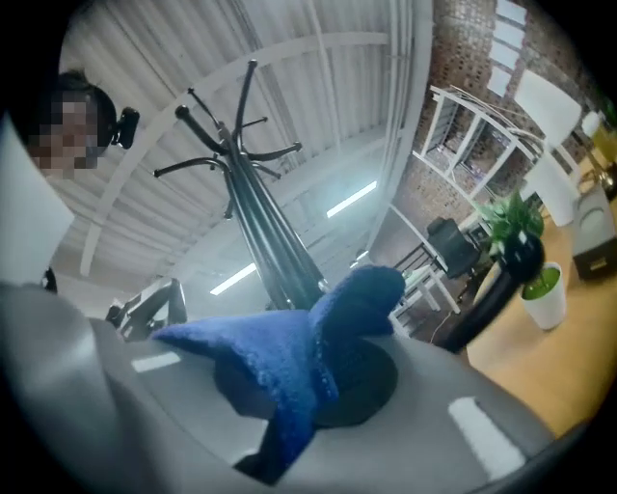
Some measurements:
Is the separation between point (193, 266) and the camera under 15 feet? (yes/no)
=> yes
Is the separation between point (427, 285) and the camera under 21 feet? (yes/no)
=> yes
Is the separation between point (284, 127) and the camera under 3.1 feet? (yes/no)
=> no
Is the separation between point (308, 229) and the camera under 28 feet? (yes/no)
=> yes
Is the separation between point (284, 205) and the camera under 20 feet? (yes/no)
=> yes
